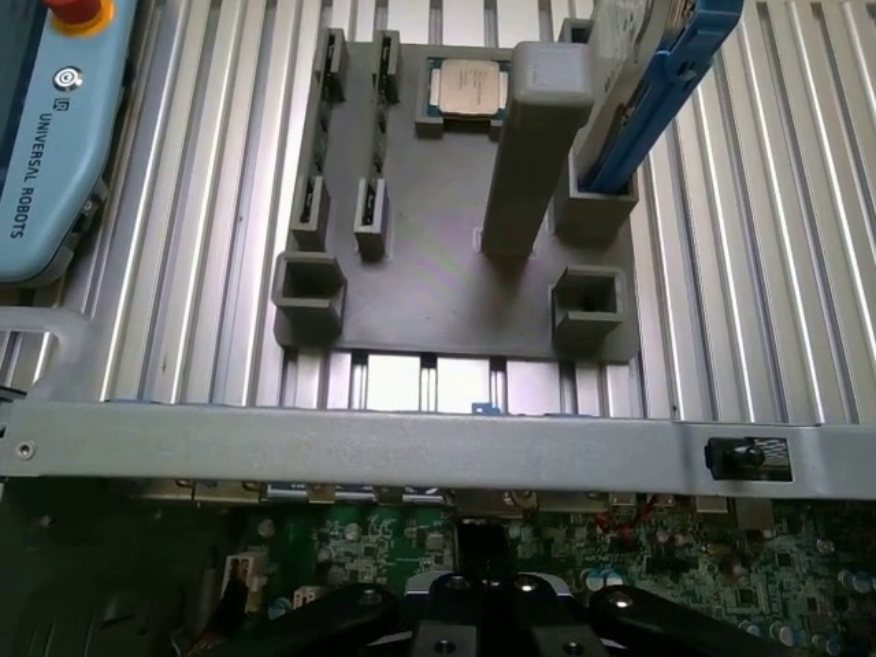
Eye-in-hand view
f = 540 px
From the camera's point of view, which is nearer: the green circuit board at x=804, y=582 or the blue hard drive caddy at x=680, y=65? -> The blue hard drive caddy
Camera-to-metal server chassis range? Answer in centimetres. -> 30.2 centimetres
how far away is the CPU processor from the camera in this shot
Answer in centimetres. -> 34.1 centimetres
